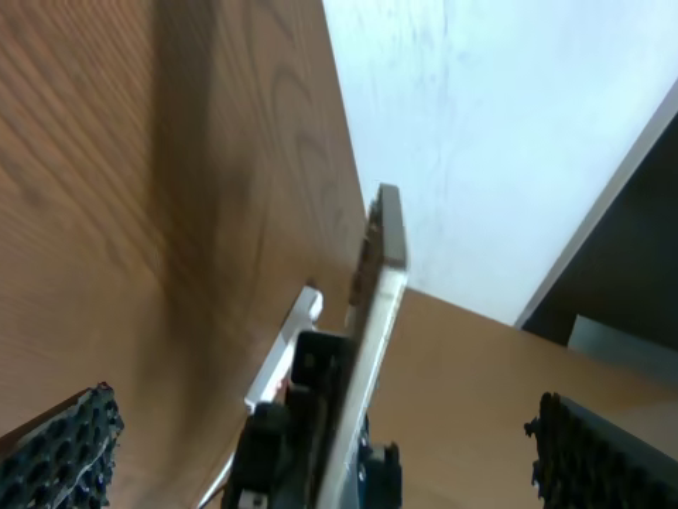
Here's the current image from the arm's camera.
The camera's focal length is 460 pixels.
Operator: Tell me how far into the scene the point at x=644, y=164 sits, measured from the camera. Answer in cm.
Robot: 57.8 centimeters.
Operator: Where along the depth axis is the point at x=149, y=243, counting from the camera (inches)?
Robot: 15.4 inches.
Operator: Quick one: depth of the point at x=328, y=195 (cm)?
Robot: 72.2 centimeters.
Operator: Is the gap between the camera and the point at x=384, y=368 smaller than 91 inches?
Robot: Yes.
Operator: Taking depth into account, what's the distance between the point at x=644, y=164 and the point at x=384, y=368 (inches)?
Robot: 28.1 inches.
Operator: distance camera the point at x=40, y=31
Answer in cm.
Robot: 25.2 centimeters.
